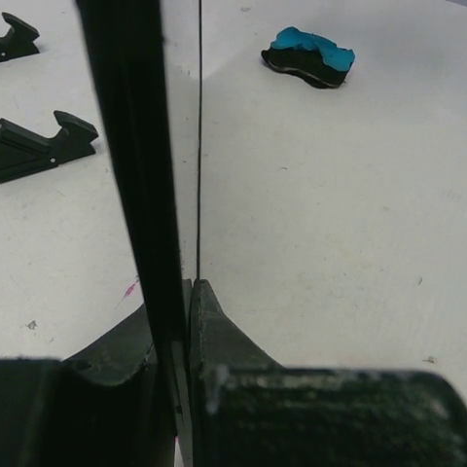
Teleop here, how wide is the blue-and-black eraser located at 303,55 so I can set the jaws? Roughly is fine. Close to 4 cm.
